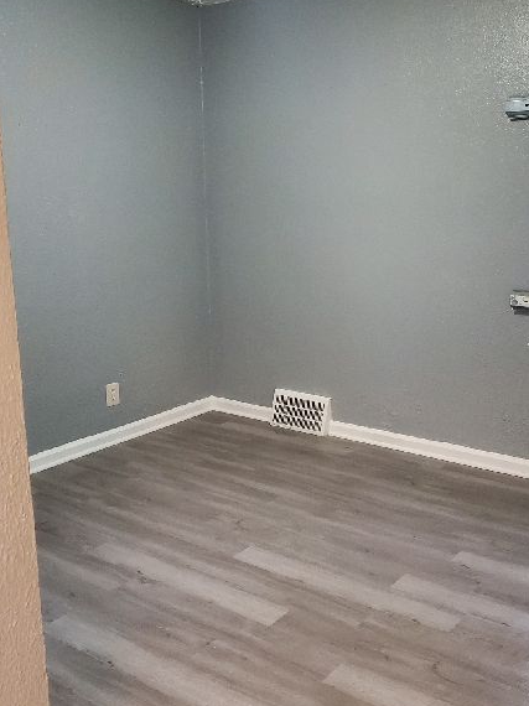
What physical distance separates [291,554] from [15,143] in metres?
2.13

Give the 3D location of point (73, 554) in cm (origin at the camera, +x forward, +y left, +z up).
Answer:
(280, 70, -74)

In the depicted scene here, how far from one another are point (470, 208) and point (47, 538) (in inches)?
89.7

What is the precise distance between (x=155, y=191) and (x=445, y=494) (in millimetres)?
2134

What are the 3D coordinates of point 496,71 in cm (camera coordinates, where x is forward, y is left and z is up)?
(325, -99, 120)

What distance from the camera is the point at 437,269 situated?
3549 millimetres

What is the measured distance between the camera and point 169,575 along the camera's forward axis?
8.65 feet

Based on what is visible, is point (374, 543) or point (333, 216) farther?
point (333, 216)

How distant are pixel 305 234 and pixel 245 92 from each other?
32.6 inches

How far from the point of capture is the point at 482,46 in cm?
327

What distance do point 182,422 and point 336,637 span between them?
2.20 metres

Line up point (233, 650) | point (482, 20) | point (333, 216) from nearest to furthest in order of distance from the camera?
point (233, 650) → point (482, 20) → point (333, 216)

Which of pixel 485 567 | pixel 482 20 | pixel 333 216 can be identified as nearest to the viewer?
pixel 485 567

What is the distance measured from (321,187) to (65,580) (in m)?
2.26

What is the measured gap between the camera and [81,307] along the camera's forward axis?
3727 mm

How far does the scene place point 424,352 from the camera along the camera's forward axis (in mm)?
3665

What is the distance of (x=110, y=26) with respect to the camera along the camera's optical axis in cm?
369

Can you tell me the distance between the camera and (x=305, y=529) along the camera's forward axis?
297 centimetres

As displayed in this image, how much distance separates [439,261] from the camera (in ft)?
11.6

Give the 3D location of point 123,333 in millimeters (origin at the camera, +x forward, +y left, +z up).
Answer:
(3968, 736, 100)

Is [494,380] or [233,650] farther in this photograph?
[494,380]

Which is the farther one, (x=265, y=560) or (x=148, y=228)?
(x=148, y=228)

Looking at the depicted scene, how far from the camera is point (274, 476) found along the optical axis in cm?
352
